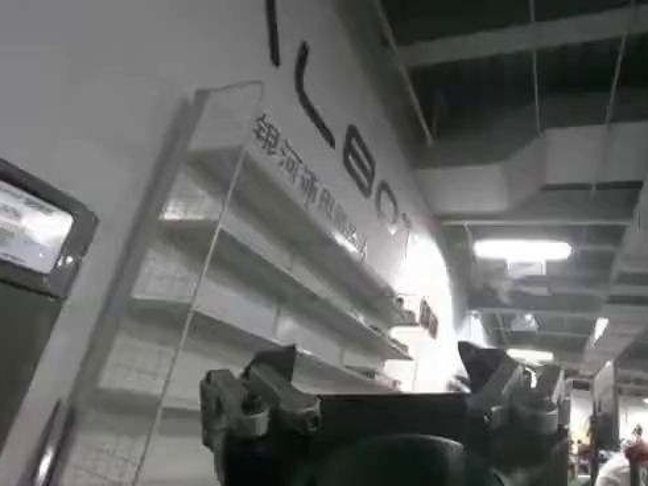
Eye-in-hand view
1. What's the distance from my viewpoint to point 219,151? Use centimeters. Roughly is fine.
196 cm.
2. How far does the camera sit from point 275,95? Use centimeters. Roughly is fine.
285 cm.
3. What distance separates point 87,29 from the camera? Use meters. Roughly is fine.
1.74 m.
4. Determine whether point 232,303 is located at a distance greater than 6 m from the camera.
No.
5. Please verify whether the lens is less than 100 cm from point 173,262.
No.
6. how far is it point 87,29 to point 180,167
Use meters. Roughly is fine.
0.60 m.
